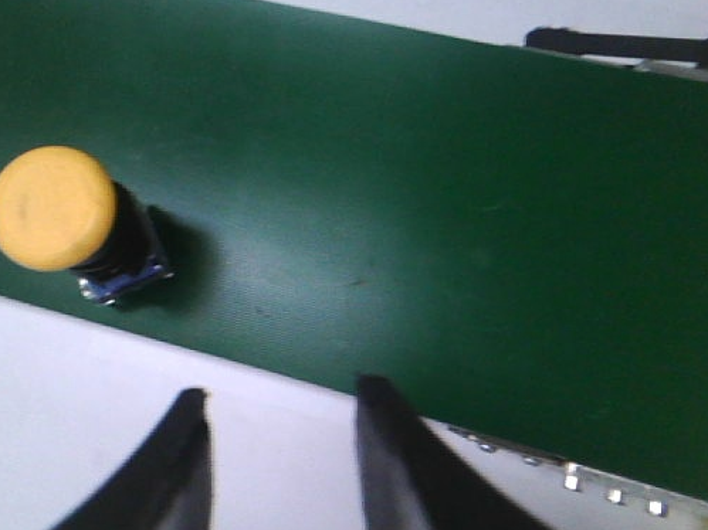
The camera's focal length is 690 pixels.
1. What's the left-right and up-down distance between where the gripper is pointing and the yellow button @ (51, 199)? (in inches)
left 2.6, up 0.5
2. How much distance separates the camera from the yellow button @ (51, 199)? (in inches)
7.9
